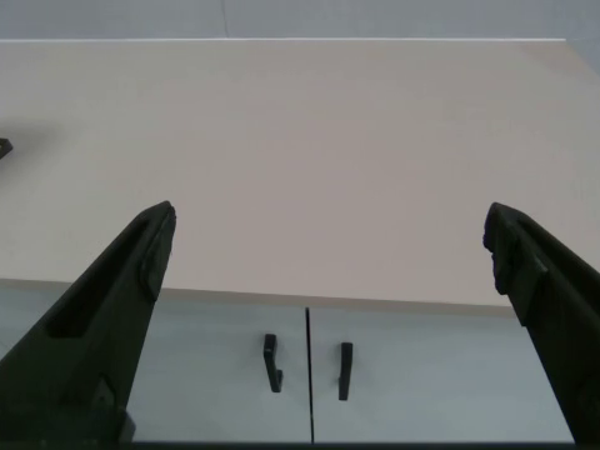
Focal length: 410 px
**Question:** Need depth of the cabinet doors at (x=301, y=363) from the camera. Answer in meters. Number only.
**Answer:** 0.469

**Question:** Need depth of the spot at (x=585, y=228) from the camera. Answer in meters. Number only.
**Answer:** 0.407

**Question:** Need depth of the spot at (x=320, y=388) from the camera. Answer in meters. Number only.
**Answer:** 0.507

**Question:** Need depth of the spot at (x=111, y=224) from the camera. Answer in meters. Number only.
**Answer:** 0.430

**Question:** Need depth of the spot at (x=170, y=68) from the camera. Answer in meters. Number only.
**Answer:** 0.652

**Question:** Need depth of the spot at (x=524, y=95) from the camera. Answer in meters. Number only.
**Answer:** 0.576

